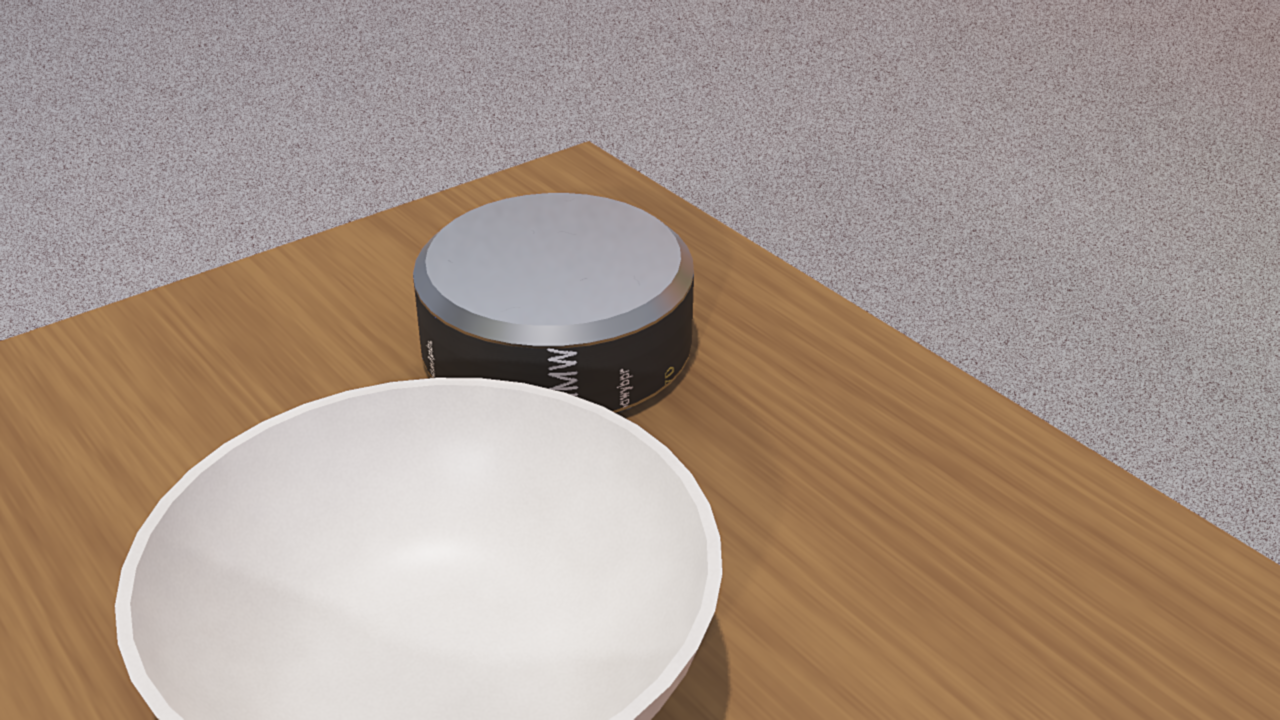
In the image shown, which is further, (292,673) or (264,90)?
(264,90)

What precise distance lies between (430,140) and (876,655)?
1.656m

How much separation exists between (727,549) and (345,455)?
0.102 meters

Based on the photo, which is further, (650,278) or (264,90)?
(264,90)

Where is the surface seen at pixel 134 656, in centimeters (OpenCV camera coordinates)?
(-10.2, 6.0, 28.8)

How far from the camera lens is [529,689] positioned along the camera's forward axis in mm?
331

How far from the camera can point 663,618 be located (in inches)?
12.85

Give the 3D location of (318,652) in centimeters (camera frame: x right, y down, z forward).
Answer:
(-7.7, 7.0, 34.0)

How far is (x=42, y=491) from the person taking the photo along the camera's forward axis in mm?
393

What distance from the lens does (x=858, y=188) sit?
5.967ft

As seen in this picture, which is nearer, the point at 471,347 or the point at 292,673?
the point at 292,673

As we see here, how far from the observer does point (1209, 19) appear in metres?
2.284

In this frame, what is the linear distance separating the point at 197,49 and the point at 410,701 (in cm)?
202.1

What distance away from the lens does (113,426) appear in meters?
0.417

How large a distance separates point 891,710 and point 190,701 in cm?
15.7

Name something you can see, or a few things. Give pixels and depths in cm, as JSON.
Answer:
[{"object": "can", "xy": [558, 298], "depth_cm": 41.0}]

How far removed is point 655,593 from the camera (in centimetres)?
33.4

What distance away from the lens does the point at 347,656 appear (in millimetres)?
339
